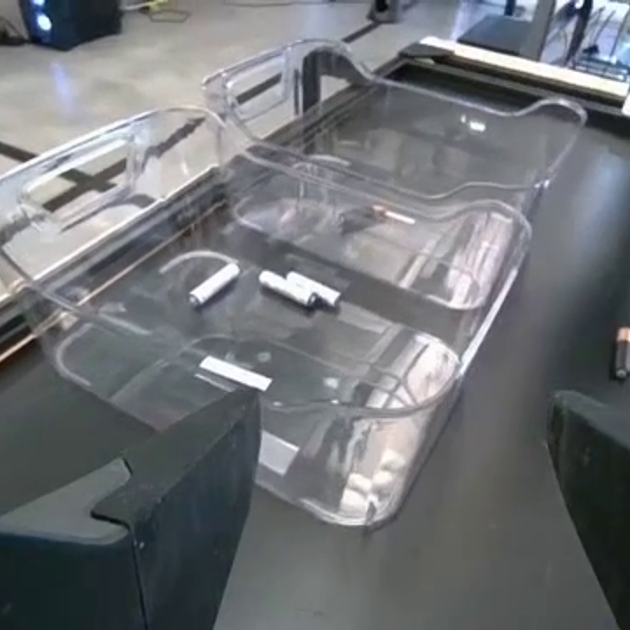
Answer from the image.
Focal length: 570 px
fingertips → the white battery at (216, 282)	29.1 cm.
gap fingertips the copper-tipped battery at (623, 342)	31.3 cm.
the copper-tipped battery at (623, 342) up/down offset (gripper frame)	8.6 cm down.
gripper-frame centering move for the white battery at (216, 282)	10.4 cm left, 5.0 cm down.
